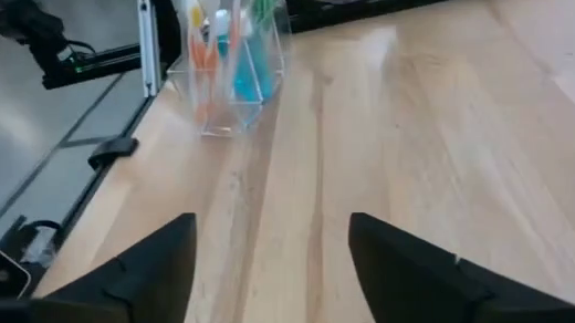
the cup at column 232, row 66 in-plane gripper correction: left: 0.017 metres, up: 0.022 metres
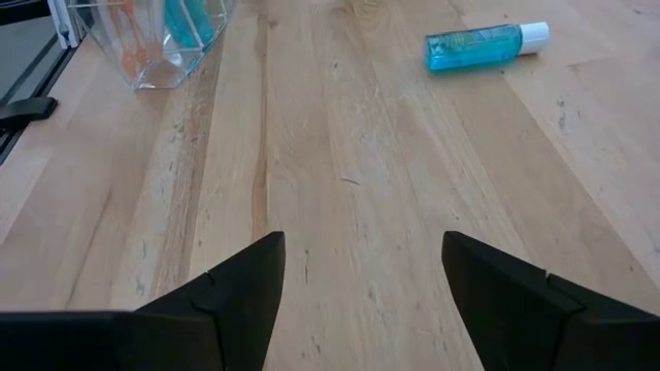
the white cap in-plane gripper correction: right: 0.147 metres, up: 0.074 metres
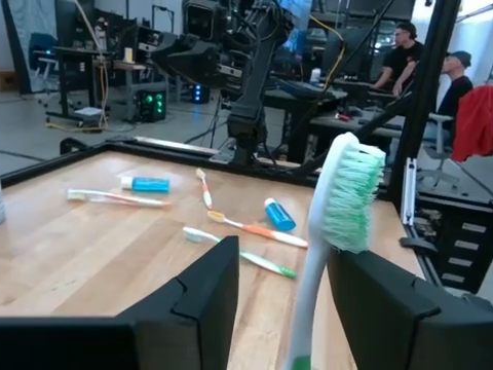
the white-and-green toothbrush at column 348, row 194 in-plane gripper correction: right: 0.016 metres, up: 0.024 metres
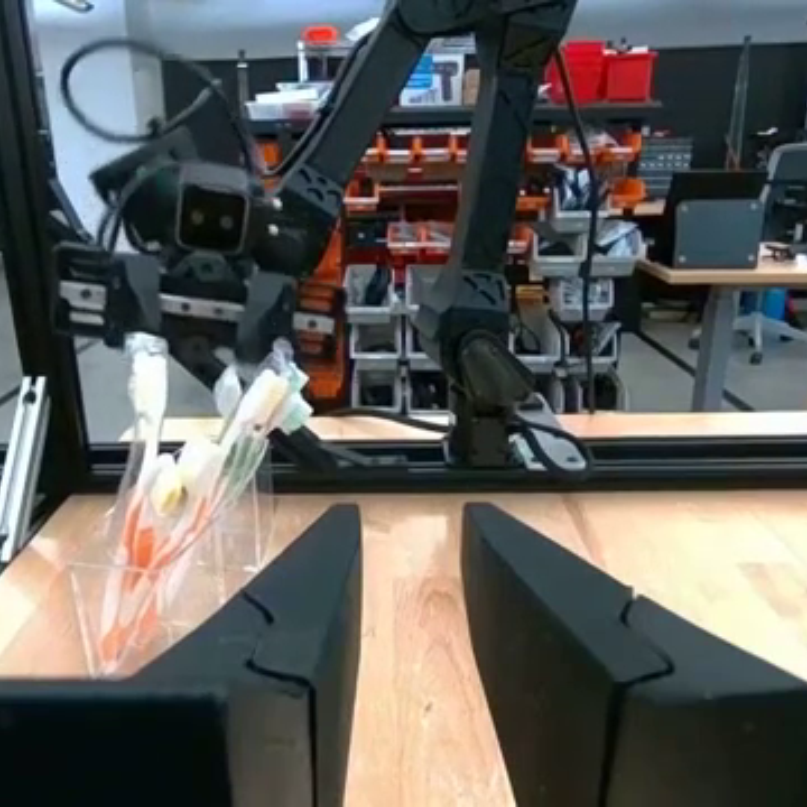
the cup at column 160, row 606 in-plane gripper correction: left: 0.114 metres, down: 0.195 metres
